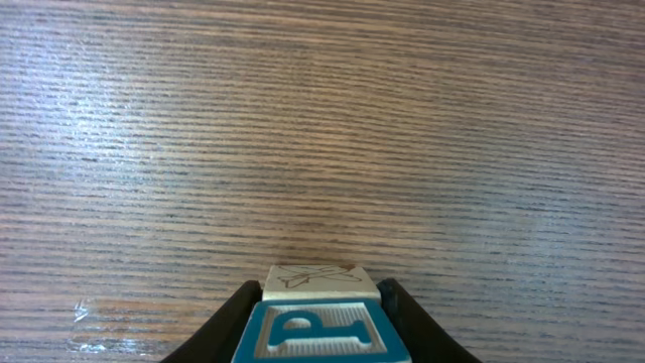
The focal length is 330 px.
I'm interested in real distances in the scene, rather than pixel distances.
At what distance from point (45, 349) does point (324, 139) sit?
114mm

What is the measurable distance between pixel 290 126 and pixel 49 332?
104mm

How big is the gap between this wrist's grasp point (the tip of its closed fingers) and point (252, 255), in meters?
0.029

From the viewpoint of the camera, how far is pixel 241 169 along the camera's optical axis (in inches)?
4.32

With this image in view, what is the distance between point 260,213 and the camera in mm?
110

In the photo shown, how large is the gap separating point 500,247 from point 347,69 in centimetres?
8.3

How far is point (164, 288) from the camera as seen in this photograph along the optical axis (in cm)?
10.8

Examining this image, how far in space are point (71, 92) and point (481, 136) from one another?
13.9cm

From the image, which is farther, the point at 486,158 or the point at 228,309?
the point at 486,158

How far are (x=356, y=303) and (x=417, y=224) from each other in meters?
0.046

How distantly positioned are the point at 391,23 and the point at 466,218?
7.3 cm

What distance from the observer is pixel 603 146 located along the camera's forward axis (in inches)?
4.67

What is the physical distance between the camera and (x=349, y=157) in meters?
0.112

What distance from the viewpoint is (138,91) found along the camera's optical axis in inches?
4.22

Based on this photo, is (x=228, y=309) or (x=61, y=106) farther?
(x=61, y=106)

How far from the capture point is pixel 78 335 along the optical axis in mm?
106

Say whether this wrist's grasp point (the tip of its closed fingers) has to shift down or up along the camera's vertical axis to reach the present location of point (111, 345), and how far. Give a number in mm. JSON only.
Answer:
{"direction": "down", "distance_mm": 20}

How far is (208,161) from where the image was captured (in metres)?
0.109

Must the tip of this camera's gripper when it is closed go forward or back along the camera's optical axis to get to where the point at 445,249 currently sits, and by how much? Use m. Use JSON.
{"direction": "forward", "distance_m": 0.020}

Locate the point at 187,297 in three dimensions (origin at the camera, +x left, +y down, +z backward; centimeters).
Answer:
(4.5, 3.9, -10.9)

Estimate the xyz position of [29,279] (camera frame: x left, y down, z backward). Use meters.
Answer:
(0.095, 0.032, -0.105)

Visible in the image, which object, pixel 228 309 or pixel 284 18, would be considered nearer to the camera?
pixel 228 309

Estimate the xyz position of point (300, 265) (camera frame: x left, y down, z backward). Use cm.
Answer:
(0.8, 2.8, -10.9)

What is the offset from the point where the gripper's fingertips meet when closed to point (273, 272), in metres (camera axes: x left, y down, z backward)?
(0.014, -0.006, -0.003)

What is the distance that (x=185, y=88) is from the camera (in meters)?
0.108
